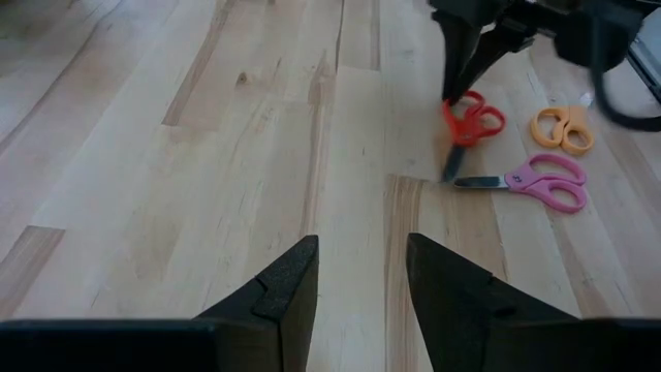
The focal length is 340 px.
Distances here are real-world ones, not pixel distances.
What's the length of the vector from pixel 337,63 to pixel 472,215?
7.5 inches
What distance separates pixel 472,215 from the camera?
Roughly 9.7 inches from the viewpoint.
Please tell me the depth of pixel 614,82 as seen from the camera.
The depth is 15.1 inches.
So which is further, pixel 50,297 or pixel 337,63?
The farther one is pixel 337,63.
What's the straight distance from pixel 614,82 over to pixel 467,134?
Estimated: 9.6 inches.
